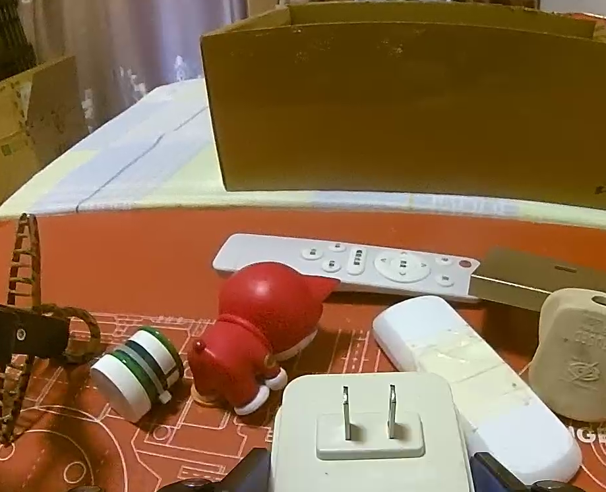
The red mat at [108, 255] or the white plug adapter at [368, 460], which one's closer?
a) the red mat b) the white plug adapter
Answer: b)
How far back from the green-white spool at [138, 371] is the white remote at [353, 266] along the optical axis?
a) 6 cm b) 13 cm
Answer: a)
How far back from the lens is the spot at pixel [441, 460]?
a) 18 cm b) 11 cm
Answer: b)
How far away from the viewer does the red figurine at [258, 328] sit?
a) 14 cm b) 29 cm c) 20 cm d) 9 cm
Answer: c)
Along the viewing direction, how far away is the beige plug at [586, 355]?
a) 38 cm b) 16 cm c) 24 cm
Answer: b)
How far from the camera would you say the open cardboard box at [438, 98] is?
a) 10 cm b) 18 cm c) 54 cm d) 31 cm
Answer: d)
